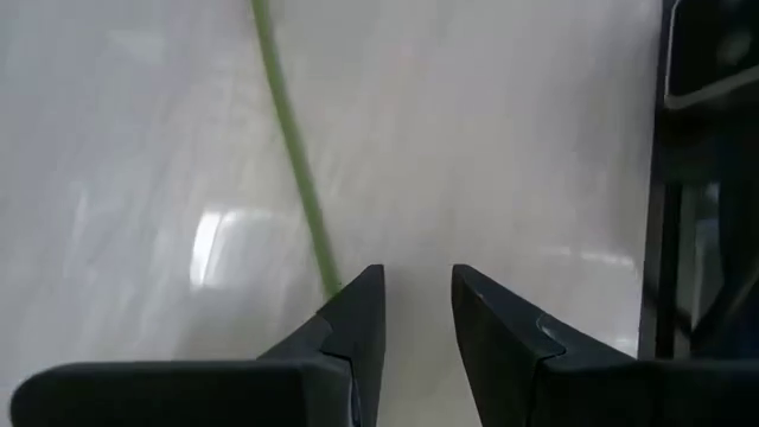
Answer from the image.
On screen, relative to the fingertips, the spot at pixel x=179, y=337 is lower.
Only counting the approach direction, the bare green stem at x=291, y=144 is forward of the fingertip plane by 3.4 centimetres.
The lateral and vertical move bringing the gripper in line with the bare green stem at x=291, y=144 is 4.1 centimetres left and 3.4 centimetres up.
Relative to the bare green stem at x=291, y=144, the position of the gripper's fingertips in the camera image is lower.
